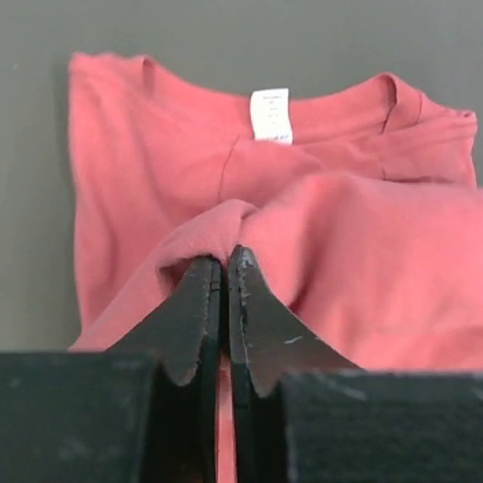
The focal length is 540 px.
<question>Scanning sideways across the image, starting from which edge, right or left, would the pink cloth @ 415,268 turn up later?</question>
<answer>left</answer>
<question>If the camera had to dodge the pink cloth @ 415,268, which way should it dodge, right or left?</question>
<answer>left</answer>
